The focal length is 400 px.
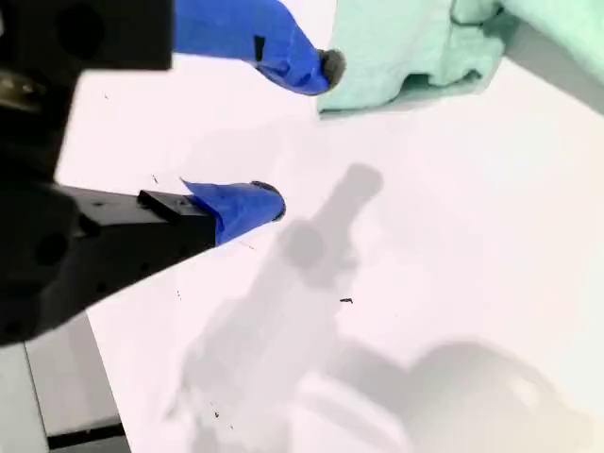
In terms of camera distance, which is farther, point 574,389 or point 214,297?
point 214,297

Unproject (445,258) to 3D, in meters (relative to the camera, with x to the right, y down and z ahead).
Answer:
(0.040, 0.014, 0.133)

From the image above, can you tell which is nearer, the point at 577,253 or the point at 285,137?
the point at 577,253

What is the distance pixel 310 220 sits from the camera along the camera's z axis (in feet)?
0.564

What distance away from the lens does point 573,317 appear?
109 mm

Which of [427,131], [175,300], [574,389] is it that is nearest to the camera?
[574,389]

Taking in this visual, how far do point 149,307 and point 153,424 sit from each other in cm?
6.2

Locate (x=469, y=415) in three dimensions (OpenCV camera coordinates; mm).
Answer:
(42, 62, 119)

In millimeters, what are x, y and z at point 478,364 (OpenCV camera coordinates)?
(46, 47, 121)

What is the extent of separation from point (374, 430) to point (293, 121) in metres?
0.142

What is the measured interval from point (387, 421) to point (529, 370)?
0.049 metres

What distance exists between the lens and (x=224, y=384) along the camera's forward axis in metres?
0.180

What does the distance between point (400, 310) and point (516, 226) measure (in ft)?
0.155

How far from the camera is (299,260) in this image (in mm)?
171

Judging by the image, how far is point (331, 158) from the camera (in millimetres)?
172

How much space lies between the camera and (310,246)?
0.553 ft

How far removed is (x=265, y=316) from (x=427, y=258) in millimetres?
78

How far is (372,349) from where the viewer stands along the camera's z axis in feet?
0.465

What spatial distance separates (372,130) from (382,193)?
0.030 meters

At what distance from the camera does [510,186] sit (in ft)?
0.412

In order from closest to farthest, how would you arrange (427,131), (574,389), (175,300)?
(574,389) < (427,131) < (175,300)

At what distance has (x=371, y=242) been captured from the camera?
5.96 inches
